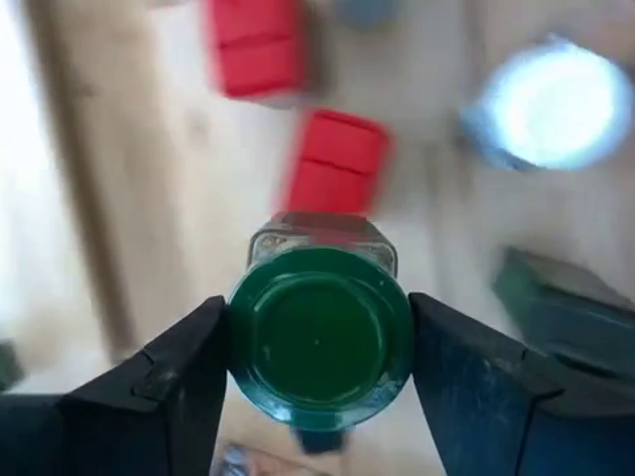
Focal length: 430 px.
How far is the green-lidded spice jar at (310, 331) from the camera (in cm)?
9.5
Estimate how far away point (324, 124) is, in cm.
21.6
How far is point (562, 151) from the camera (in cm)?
16.7
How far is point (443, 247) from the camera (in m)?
0.29
